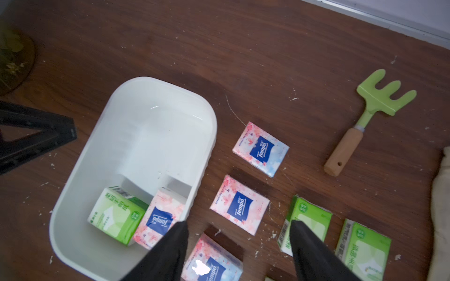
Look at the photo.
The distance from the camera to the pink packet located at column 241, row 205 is 0.231 m.
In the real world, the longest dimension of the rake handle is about 0.085 m.
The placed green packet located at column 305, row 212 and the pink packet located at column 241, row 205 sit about 0.092 m from each other.
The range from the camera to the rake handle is 0.247 m.
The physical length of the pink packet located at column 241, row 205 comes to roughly 0.073 m.
